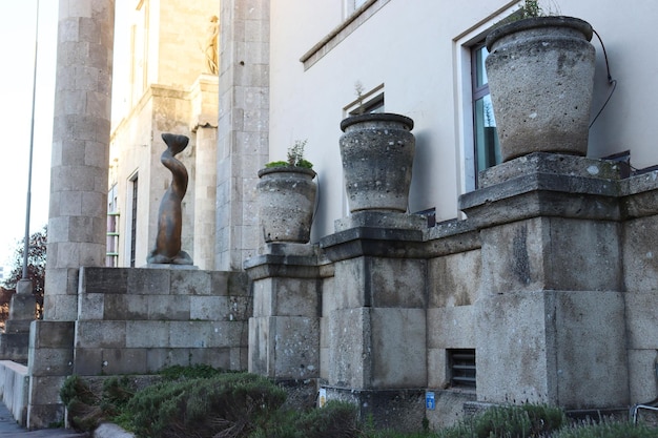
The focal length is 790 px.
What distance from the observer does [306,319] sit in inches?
424

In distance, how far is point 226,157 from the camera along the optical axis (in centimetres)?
1444

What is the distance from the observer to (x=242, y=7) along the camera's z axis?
14641 millimetres

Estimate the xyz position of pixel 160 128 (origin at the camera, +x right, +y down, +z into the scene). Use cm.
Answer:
(-518, -277, 2434)

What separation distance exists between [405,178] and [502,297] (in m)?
2.93

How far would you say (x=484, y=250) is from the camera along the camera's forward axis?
6.44 metres

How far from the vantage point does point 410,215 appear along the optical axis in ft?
28.7

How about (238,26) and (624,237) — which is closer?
(624,237)

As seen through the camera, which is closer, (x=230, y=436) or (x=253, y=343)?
(x=230, y=436)

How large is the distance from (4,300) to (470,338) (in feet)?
139

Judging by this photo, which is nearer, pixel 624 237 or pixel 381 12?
pixel 624 237

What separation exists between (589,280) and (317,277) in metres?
5.39

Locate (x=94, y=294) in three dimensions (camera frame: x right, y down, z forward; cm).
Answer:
(-359, 116, 1213)

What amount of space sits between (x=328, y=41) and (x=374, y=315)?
579cm

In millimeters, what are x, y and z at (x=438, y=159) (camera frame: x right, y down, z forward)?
(1259, -687, 9094)

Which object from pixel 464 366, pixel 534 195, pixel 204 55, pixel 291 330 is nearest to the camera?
pixel 534 195

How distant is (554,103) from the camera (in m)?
6.12

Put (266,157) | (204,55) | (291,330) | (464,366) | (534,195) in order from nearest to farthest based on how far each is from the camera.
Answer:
1. (534,195)
2. (464,366)
3. (291,330)
4. (266,157)
5. (204,55)

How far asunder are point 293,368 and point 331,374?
75.0 inches

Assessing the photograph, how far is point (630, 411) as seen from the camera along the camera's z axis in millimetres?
5793

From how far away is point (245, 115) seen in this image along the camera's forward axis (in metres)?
14.3

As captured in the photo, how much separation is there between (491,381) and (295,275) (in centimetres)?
492

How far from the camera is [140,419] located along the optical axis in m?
7.38
